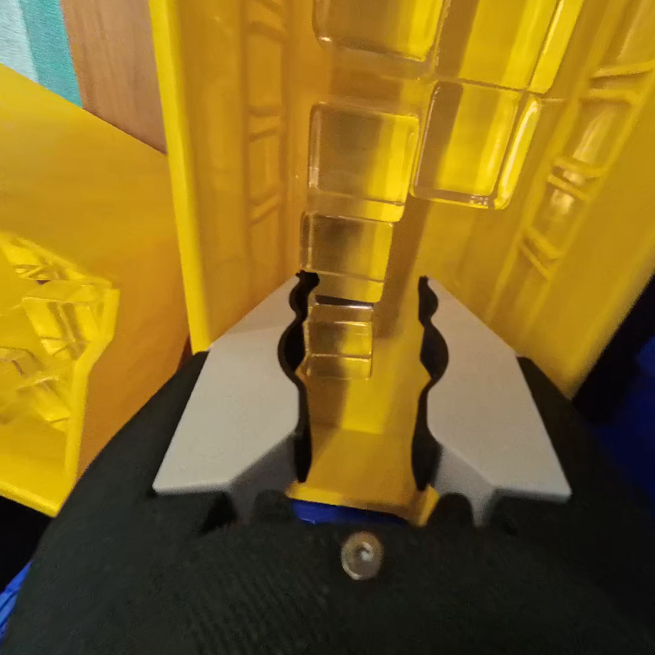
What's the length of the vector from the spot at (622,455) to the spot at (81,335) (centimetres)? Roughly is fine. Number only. 24
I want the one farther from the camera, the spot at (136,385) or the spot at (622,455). spot at (136,385)
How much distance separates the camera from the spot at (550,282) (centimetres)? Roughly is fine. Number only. 10
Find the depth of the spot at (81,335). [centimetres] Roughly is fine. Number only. 21
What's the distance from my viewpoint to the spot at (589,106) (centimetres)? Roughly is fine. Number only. 9
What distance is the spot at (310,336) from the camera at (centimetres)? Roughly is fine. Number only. 19
